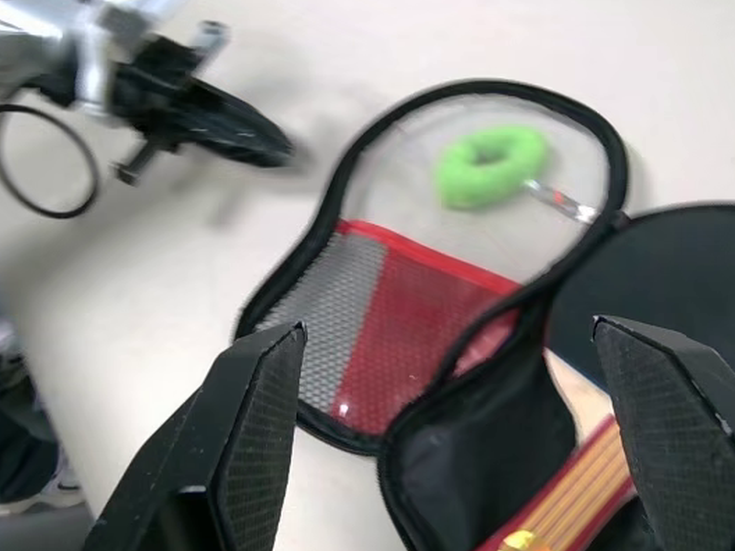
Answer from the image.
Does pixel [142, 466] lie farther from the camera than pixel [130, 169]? No
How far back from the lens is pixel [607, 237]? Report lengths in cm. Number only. 30.7
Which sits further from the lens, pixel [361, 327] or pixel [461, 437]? pixel [361, 327]
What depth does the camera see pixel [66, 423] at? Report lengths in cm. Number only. 31.0
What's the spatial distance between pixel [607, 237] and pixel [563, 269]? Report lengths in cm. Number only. 4.0
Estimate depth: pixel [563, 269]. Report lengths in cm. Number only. 29.1
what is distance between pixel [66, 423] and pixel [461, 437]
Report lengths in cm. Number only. 22.1
